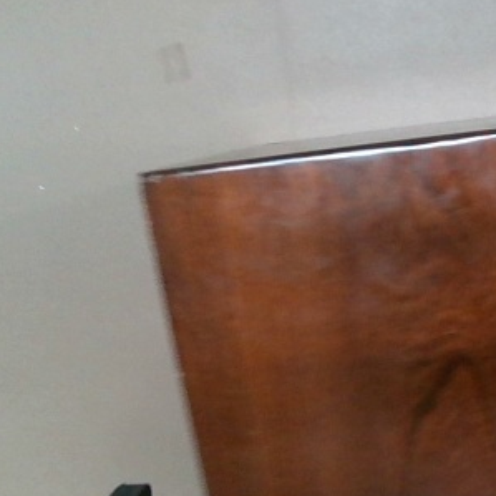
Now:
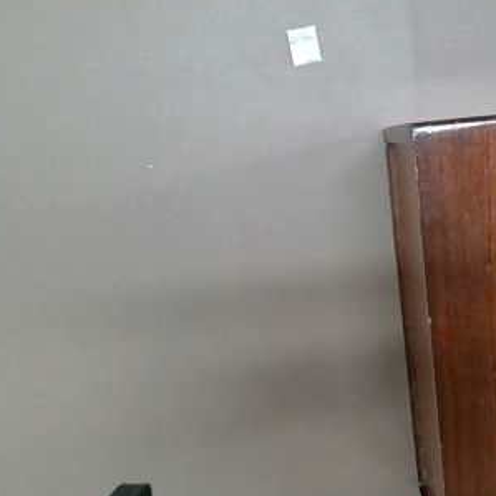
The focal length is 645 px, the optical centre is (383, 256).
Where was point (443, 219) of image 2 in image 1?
[181, 273]
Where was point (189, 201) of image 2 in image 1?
[79, 220]
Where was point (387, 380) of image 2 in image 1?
hidden
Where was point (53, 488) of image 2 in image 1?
out of view
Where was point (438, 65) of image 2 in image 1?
[311, 76]
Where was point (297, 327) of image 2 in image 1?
hidden
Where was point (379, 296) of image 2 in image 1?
hidden
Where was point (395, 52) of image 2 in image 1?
[265, 64]
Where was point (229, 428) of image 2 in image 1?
[133, 436]
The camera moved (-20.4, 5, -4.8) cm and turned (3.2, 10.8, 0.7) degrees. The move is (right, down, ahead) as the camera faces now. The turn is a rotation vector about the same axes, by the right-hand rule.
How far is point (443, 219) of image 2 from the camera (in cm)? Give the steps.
In image 1: (181, 273)
Lens distortion: small
Without the rotation = (181, 273) rotated by (-3.2, -10.8, -0.7) degrees = (37, 316)
Disparity in x = 37 - 443 = -406 px
Pixels from centre = 37 - 383 = -346 px
Depth = (focal length * move right - pixels from centre * move ahead) / disparity = (645 * (-20.4) - (-346) * (-4.8)) / (-406) = (-13158 - 1660.8) / (-406) = -14818.8 / (-406) = 36.5 cm
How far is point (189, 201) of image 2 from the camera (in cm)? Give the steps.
In image 1: (79, 220)
Lens distortion: small
Without the rotation = (79, 220) rotated by (-3.2, -10.8, -0.7) degrees = (-86, 259)
Disparity in x = -86 - 189 = -275 px
Pixels from centre = -86 - 383 = -469 px
Depth = (focal length * move right - pixels from centre * move ahead) / disparity = (645 * (-20.4) - (-469) * (-4.8)) / (-275) = (-13158 - 2251.2) / (-275) = -15409.2 / (-275) = 56.0 cm
